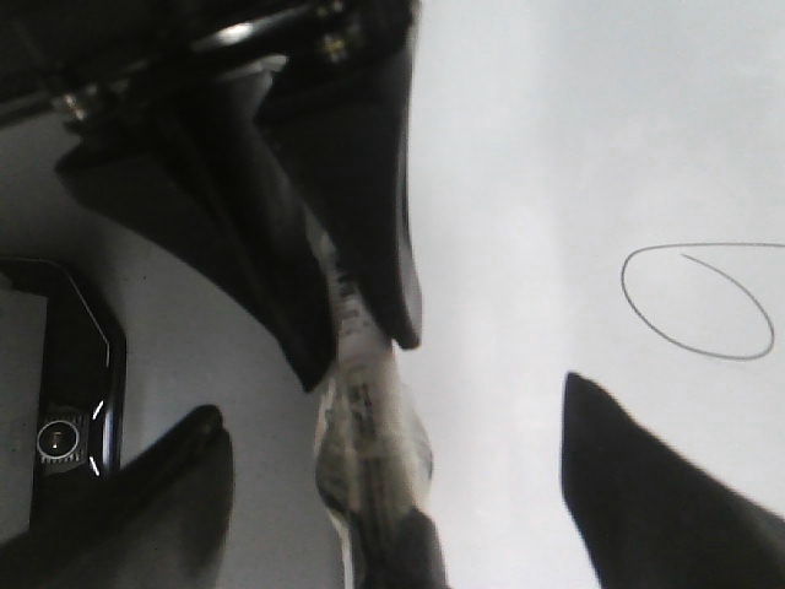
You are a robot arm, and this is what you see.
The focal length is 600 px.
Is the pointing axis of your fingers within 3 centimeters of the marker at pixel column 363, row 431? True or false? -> True.
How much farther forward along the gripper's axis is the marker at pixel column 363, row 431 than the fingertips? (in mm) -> 14
